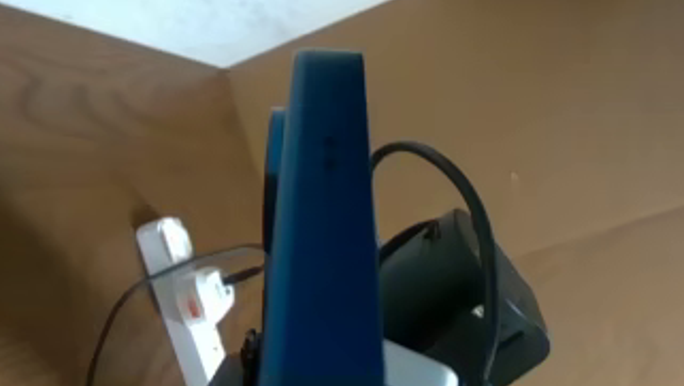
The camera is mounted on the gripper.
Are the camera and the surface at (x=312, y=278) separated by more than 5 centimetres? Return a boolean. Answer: True
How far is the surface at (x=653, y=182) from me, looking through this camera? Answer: The estimated depth of the surface at (x=653, y=182) from the camera is 93.6 centimetres.
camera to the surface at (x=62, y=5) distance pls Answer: The distance between the lens and the surface at (x=62, y=5) is 61.4 centimetres.
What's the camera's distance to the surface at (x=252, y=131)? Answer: The camera sees the surface at (x=252, y=131) at a depth of 110.7 centimetres.
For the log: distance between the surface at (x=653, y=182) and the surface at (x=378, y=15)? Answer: The actual distance between the surface at (x=653, y=182) and the surface at (x=378, y=15) is close to 44.2 centimetres.
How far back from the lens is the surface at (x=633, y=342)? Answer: The camera is separated from the surface at (x=633, y=342) by 95.9 centimetres.
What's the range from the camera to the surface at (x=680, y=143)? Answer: Measured from the camera, the surface at (x=680, y=143) is 92.1 centimetres away.
